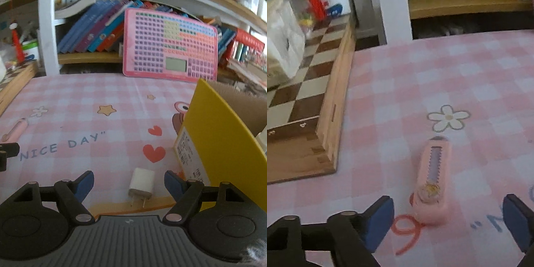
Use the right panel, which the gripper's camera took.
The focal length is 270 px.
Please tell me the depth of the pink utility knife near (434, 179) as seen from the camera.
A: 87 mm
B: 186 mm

B

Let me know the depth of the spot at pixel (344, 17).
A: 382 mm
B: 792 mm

A

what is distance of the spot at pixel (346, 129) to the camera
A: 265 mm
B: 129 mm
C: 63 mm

A

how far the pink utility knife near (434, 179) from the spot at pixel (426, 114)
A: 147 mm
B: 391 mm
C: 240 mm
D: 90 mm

D

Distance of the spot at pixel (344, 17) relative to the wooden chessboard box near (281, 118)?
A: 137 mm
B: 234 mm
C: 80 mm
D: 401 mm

B

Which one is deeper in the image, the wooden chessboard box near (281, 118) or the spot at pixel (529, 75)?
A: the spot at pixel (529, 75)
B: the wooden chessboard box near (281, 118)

A

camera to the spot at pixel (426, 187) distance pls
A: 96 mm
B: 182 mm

B

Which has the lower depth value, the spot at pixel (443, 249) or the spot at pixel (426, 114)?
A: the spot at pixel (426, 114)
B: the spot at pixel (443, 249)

B

